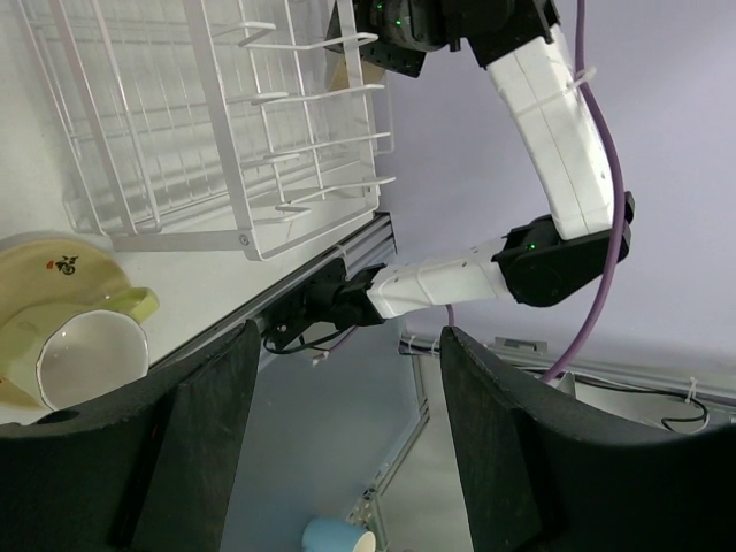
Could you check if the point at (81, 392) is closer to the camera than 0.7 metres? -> Yes.
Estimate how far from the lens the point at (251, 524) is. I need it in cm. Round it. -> 65 centimetres.
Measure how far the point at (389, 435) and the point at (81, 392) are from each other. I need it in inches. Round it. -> 30 inches.
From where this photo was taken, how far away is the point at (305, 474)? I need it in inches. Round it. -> 30 inches.
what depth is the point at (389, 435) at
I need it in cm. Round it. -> 101 centimetres.
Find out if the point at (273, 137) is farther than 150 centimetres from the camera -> No.
